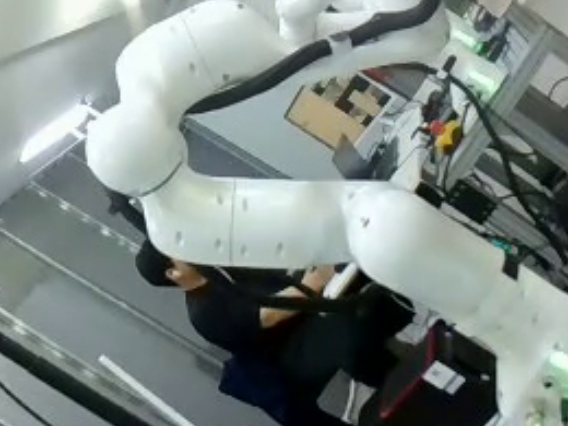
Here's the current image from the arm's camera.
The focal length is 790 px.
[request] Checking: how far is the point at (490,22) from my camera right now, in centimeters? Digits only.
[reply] 278
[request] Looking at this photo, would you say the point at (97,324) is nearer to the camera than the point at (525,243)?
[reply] Nope
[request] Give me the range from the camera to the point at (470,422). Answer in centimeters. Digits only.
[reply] 232
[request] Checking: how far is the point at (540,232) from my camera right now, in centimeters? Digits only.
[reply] 245
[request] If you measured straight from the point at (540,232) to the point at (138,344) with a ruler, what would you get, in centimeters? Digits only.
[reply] 245
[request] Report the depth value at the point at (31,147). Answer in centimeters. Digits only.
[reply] 488
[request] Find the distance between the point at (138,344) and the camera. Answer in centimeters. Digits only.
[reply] 417
